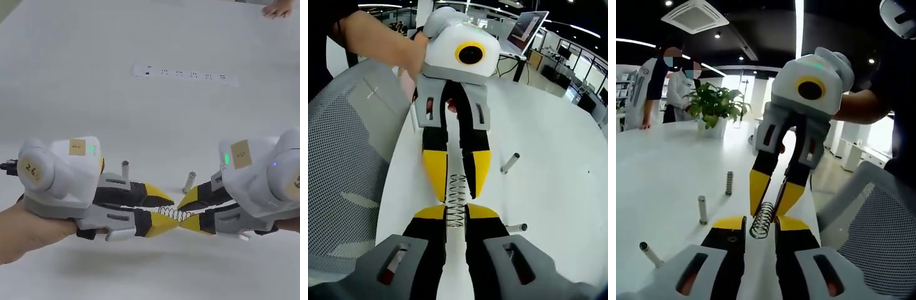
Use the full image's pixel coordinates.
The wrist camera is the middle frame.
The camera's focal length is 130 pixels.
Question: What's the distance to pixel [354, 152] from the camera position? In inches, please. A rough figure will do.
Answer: 7 inches

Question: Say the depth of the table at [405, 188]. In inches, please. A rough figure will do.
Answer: 8 inches

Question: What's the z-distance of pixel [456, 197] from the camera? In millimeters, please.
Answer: 127 millimeters

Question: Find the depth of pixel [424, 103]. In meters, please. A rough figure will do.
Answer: 0.12 meters

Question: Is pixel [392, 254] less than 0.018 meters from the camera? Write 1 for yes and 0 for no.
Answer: 0

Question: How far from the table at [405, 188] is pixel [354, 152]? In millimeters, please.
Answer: 111 millimeters

